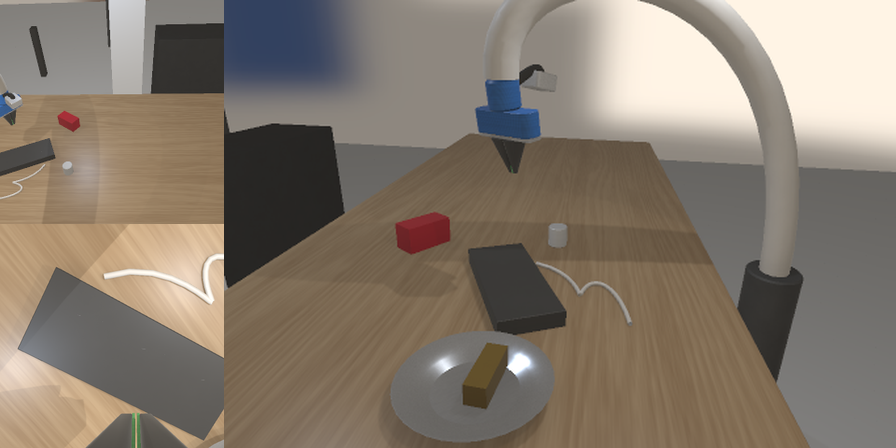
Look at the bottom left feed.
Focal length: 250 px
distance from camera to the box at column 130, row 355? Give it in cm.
Looks like 27.7 cm.
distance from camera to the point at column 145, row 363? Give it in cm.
Looks like 27.7 cm.
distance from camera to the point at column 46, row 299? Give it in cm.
Looks like 27.2 cm.
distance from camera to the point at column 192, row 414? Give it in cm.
Looks like 28.3 cm.
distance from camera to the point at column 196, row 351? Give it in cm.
Looks like 27.2 cm.
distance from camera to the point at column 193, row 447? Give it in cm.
Looks like 31.6 cm.
